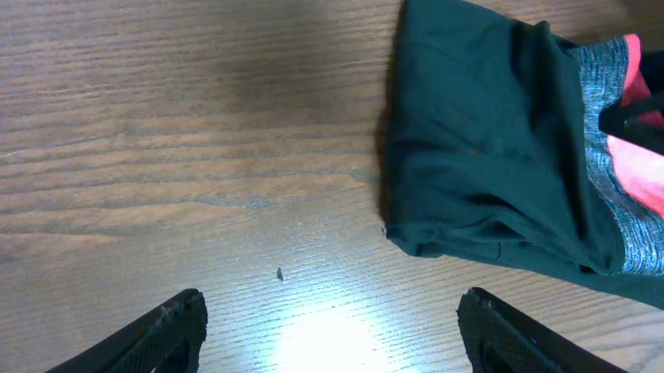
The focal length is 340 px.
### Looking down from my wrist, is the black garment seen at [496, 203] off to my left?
Nope

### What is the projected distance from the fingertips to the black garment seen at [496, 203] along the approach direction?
5.3 inches

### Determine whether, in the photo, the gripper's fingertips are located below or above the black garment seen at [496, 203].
Below

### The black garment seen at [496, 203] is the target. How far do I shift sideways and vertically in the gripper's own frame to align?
Right by 4.5 inches, then down by 1.6 inches

